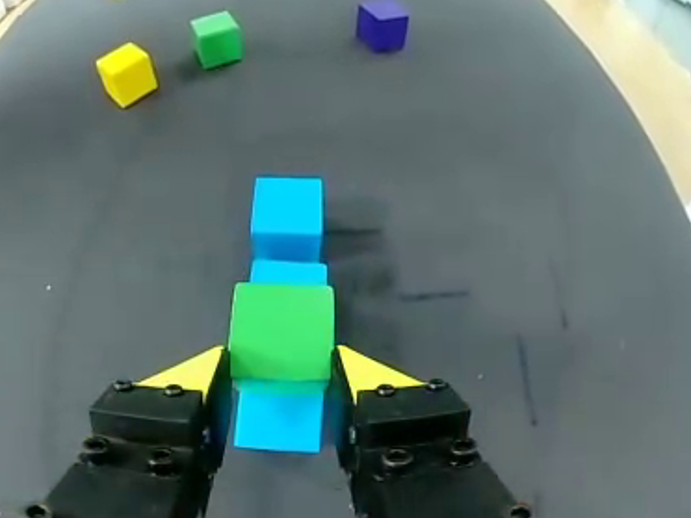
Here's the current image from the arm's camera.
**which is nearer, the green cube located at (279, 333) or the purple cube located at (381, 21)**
green cube

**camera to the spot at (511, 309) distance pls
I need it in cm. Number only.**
18.7

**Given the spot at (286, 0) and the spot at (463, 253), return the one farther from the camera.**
spot at (286, 0)

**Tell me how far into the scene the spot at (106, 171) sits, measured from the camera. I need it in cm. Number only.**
19.9

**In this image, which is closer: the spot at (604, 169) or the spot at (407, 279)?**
spot at (407, 279)

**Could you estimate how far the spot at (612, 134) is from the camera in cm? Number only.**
26.3

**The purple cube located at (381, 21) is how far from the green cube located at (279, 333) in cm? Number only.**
24.7

